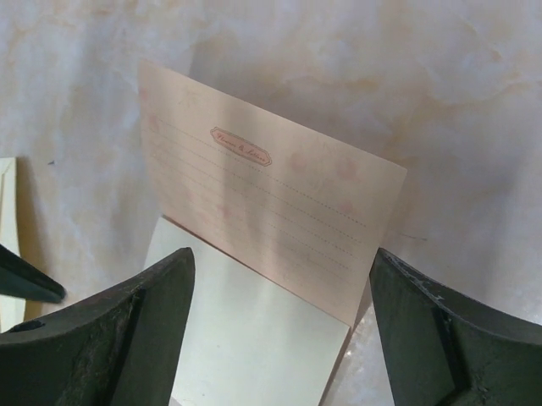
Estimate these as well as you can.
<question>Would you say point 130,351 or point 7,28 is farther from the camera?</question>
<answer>point 7,28</answer>
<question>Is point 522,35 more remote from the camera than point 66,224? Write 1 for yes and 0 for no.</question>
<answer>0</answer>
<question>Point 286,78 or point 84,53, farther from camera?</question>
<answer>point 84,53</answer>
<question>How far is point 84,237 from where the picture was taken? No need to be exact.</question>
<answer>~29cm</answer>
